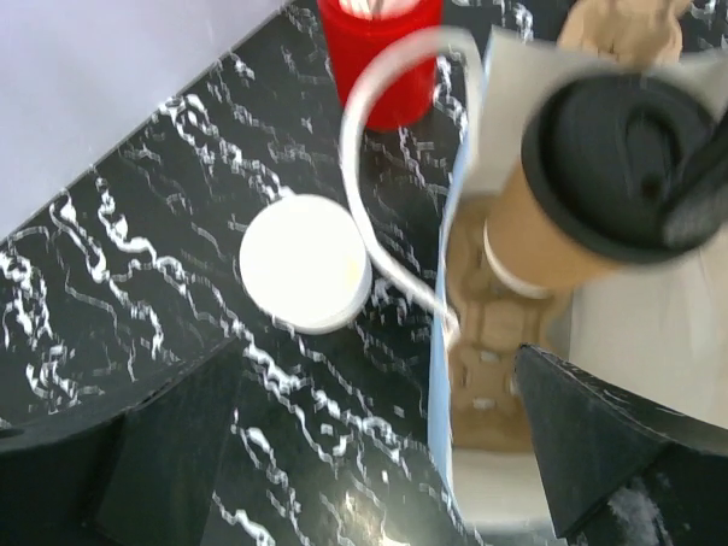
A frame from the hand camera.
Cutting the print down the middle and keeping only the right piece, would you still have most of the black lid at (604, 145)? yes
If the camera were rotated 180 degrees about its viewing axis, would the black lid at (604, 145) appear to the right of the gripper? no
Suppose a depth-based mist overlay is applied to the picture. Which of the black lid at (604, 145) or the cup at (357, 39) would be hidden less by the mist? the black lid
